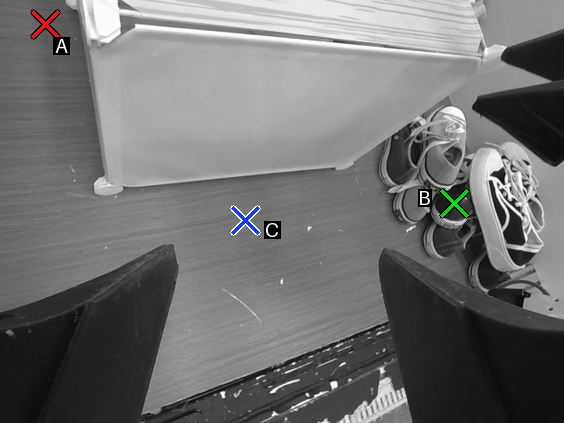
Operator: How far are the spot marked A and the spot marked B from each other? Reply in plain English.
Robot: 74.6 cm or so.
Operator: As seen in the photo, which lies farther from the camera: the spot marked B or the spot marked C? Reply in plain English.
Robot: The spot marked B, by depth.
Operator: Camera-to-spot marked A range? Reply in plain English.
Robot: That's 50.7 cm.
